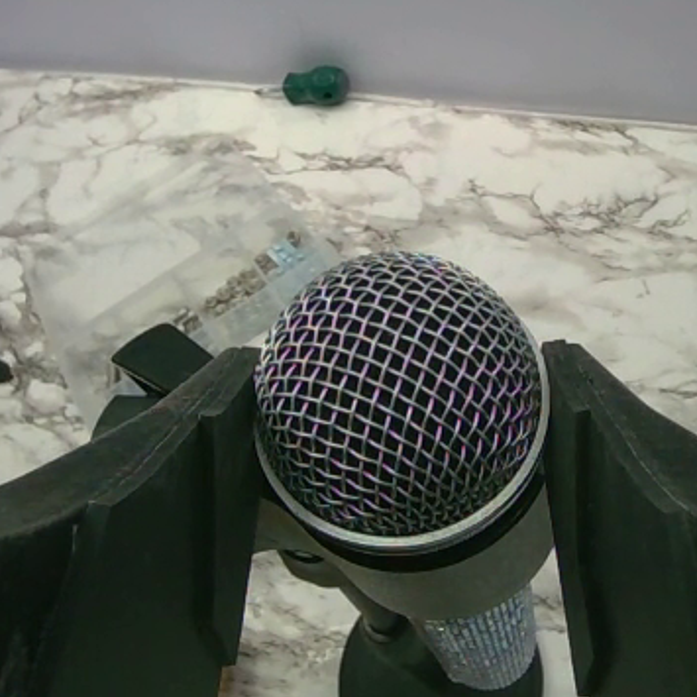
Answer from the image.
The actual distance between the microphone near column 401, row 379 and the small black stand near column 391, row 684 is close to 36 cm.
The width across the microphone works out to 4 cm.
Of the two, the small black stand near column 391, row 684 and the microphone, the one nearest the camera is the microphone.
